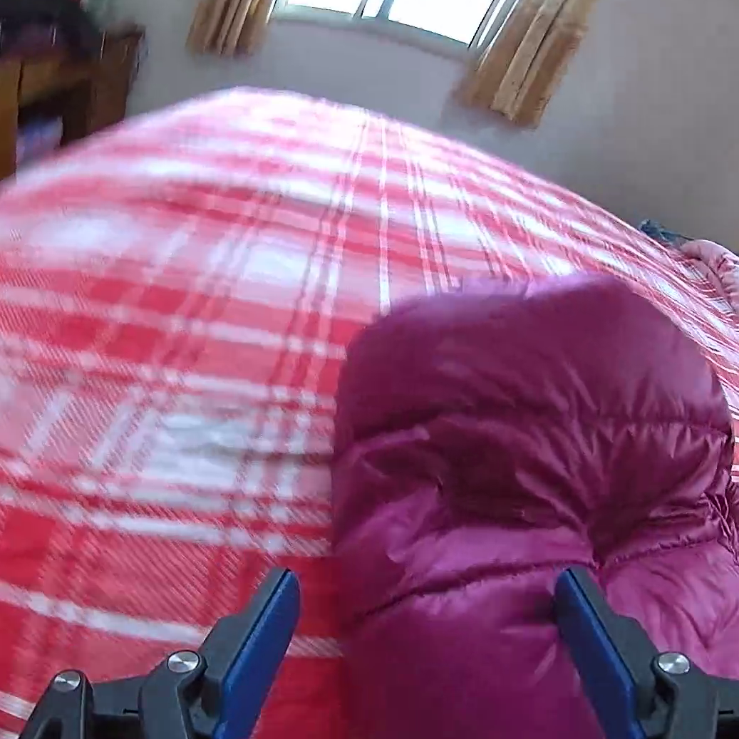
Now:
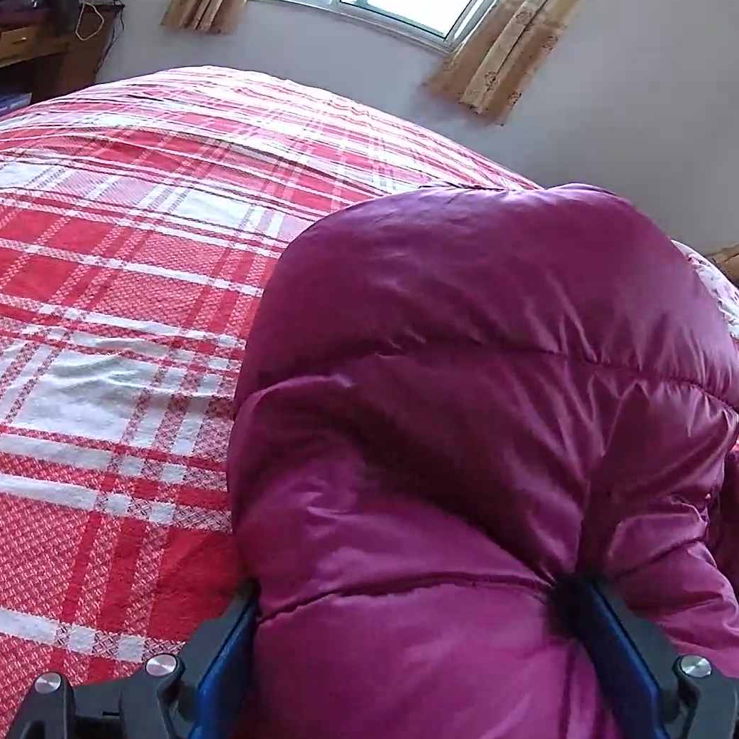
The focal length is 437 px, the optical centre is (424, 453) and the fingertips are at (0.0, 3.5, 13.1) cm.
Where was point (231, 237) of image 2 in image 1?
[298, 291]
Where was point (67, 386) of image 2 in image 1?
[180, 443]
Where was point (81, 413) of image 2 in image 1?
[196, 466]
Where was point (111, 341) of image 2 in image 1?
[211, 401]
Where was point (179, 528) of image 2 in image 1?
[289, 554]
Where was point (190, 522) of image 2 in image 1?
[297, 549]
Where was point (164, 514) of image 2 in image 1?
[277, 545]
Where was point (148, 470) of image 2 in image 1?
[259, 511]
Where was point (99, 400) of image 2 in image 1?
[210, 455]
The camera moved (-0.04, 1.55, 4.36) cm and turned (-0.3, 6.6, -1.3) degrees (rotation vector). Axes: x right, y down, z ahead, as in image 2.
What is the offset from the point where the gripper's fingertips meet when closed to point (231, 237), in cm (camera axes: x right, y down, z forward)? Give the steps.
Match in image 1: (298, 291)
Lens distortion: too large to triangulate
Depth ≈ 21.3 cm
Right of the camera ≈ -11.2 cm
Down from the camera ≈ -12.5 cm
From the fingertips = (right, down, depth) - fingertips = (-11.2, -12.5, 21.3) - (0.0, 3.5, 13.1) = (-11.2, -16.0, 8.2) cm
Would closing now pinch that exact spot? no
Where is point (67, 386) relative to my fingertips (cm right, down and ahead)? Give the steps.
Match in image 1: (180, 443)
Lens distortion: too large to triangulate
Depth ≈ 11.4 cm
Right of the camera ≈ -12.6 cm
Down from the camera ≈ -2.4 cm
From the fingertips = (right, down, depth) - fingertips = (-12.6, -2.4, 11.4) - (0.0, 3.5, 13.1) = (-12.6, -5.9, -1.7) cm
Would closing now pinch that exact spot? no
